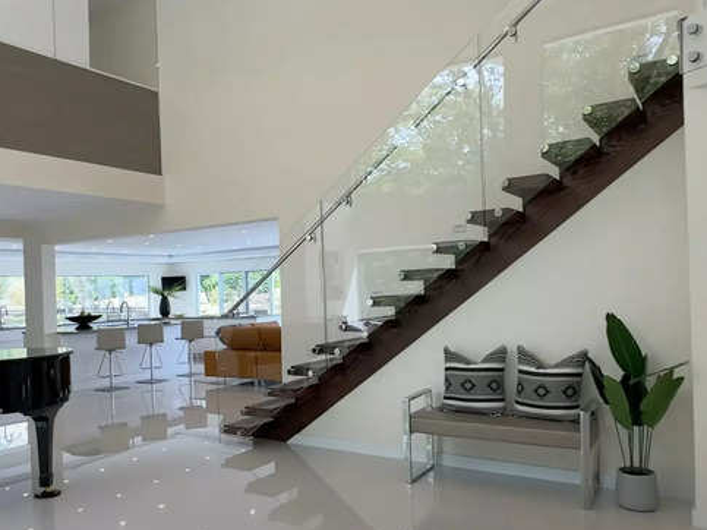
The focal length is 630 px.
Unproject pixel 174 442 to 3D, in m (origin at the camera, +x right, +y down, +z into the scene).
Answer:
(-1.72, 1.72, 5.87)

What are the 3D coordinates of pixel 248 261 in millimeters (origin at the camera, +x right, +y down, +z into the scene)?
(-2640, -87, 15494)

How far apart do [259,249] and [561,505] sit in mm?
10602

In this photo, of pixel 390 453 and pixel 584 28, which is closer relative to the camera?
pixel 584 28

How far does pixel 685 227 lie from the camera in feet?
14.1

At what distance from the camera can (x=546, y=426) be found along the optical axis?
425cm

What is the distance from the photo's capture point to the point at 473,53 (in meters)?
4.98

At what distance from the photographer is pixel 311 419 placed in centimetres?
571

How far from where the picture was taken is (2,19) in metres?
6.17

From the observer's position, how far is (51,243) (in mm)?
8867

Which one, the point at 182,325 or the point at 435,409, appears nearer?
the point at 435,409

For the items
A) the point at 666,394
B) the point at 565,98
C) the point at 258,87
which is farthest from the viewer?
the point at 258,87

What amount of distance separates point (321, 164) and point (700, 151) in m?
3.44

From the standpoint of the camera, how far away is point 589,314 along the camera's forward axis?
15.2ft

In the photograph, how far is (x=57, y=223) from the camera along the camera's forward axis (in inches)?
342

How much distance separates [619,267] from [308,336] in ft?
8.55

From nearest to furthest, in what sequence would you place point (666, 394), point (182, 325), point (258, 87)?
point (666, 394) < point (258, 87) < point (182, 325)

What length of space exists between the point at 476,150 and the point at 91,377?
7450 mm

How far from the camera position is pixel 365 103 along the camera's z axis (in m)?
6.08

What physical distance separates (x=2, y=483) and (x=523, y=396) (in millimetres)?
3992

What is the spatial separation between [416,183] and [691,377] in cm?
234

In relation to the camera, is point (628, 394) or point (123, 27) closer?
point (628, 394)

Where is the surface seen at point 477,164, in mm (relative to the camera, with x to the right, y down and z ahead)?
(928, -752, 4869)
